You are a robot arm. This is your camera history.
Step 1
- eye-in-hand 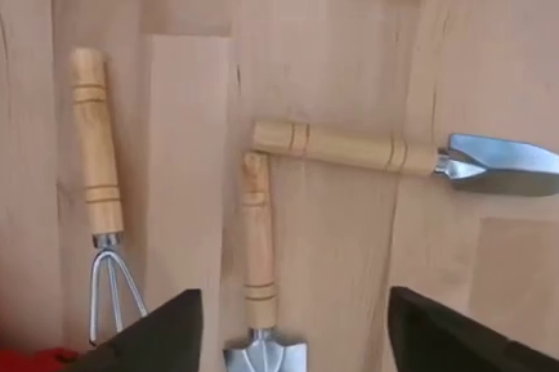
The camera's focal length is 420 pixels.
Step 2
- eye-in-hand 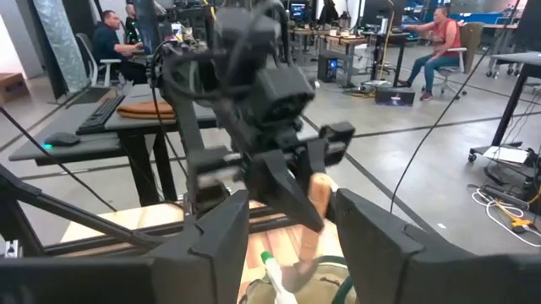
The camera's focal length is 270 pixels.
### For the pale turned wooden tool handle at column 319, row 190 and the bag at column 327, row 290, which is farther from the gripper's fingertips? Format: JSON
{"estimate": "bag"}

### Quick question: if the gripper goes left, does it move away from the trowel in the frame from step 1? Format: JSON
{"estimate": true}

